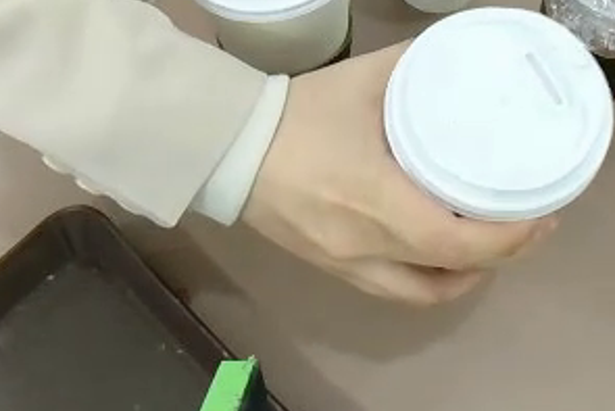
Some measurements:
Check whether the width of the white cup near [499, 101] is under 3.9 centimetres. no
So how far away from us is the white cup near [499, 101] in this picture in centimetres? 30.3
